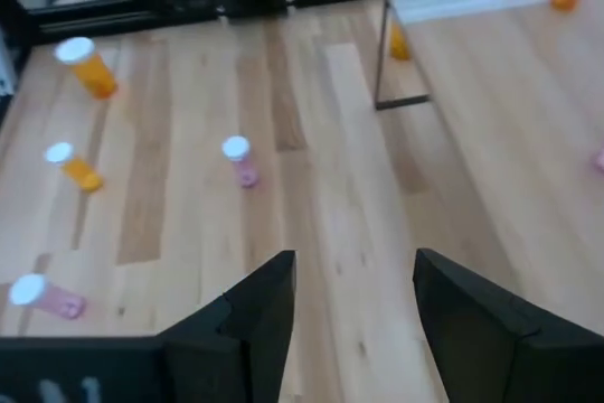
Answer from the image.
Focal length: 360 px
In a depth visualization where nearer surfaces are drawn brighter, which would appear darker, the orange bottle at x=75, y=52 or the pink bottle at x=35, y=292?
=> the orange bottle
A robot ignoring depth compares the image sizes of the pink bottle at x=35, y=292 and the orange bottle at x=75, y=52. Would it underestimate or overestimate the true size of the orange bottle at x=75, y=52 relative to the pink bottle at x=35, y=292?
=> underestimate
